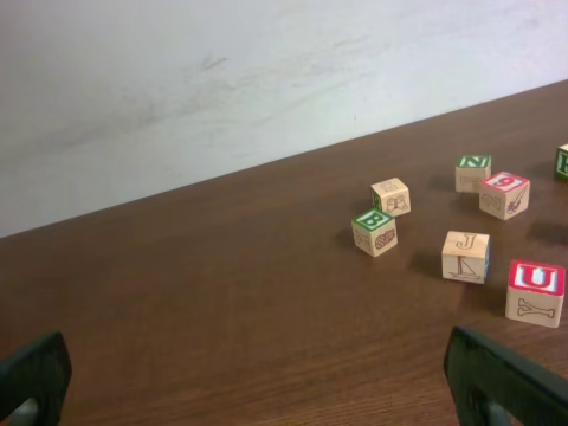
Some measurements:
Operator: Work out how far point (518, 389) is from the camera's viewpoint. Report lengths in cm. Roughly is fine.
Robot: 7cm
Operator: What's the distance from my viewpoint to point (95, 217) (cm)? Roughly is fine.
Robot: 62cm
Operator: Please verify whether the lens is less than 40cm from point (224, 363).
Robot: yes
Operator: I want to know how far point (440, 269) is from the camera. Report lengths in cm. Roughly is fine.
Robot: 34cm
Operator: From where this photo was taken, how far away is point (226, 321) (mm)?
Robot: 347mm
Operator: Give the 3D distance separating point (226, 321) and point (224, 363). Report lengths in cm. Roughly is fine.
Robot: 5cm
